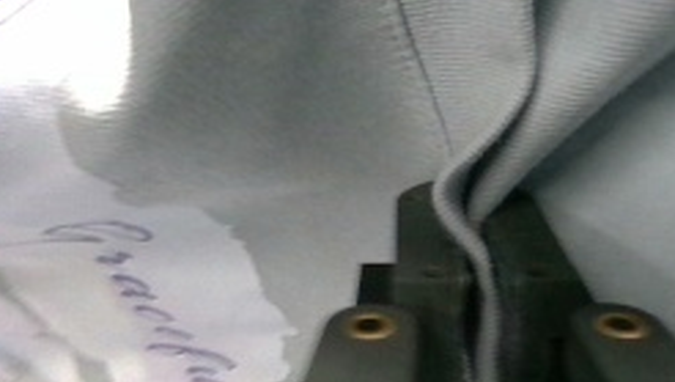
depth to the spot at (613, 147): 89 mm
depth to the spot at (204, 267): 157 mm
depth to the spot at (657, 177): 85 mm
